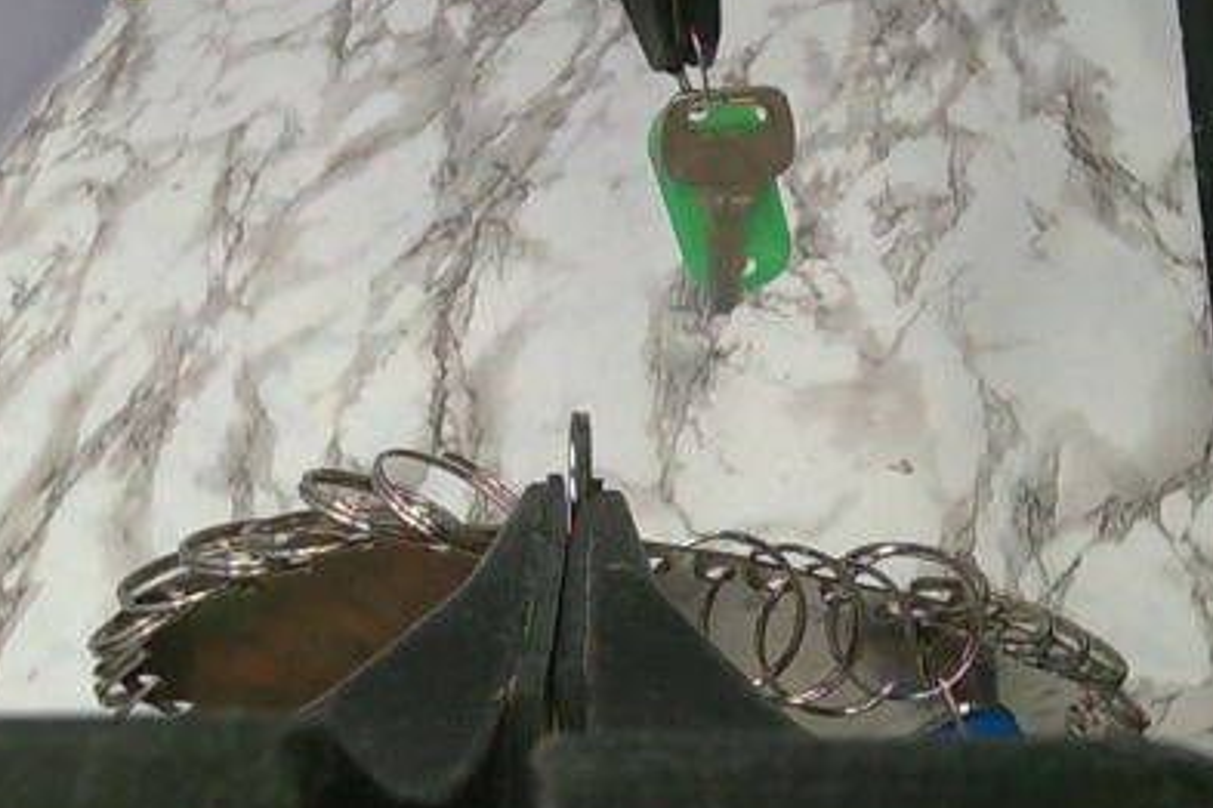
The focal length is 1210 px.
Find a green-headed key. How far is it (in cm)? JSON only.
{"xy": [717, 211], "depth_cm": 23.1}
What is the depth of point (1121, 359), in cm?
44.3
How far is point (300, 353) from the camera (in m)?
0.575
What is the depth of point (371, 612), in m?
0.164
